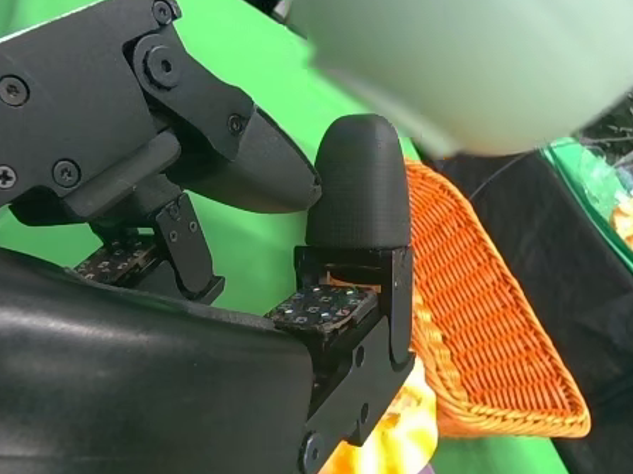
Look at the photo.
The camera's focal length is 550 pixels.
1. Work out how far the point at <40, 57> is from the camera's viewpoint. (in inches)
3.6 in
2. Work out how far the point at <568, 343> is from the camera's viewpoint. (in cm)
89.8 cm
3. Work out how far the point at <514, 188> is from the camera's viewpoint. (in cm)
106.4 cm
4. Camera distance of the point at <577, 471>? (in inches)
32.9 in
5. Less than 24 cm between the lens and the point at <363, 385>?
yep
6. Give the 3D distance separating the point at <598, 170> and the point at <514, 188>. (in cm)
15.0 cm
